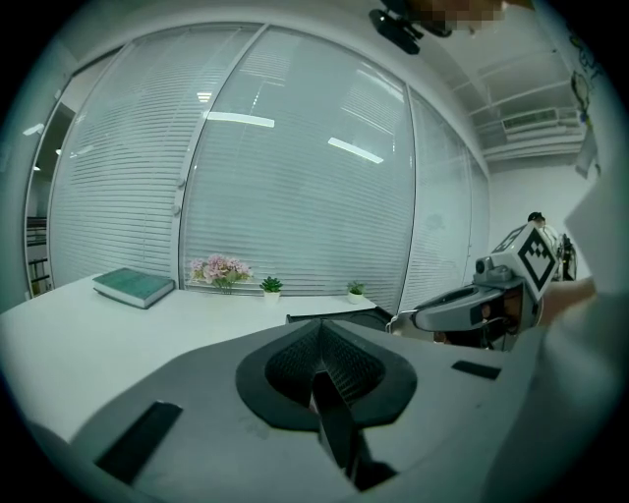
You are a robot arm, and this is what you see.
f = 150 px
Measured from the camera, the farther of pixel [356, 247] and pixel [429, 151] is pixel [429, 151].
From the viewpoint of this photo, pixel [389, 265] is 72.6 cm away.
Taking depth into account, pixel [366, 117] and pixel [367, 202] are 48.3 cm apart.
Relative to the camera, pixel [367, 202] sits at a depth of 63.7 cm.
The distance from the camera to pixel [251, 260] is 50.5 cm.
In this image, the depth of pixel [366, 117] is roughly 59.5 cm.
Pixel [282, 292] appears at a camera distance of 55.7 cm.
